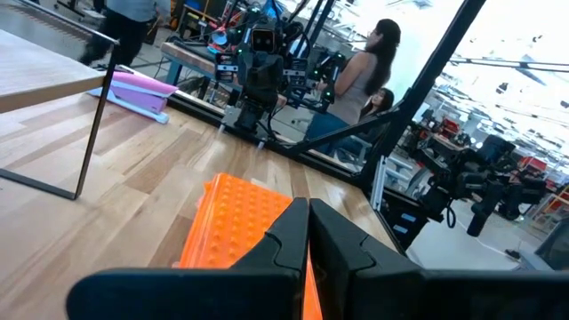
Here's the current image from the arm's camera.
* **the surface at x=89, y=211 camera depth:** 12 inches.
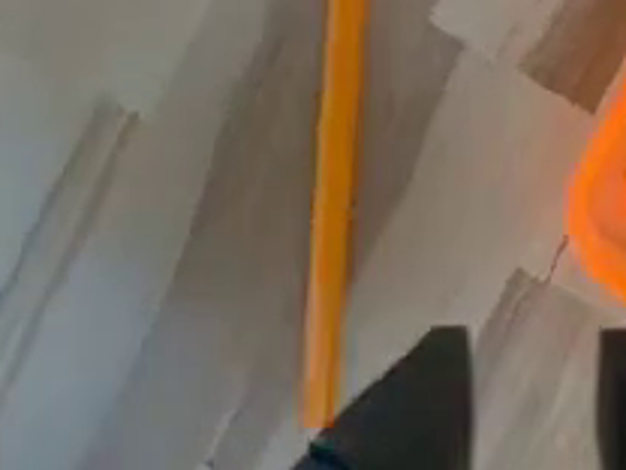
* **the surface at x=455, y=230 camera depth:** 9 inches.
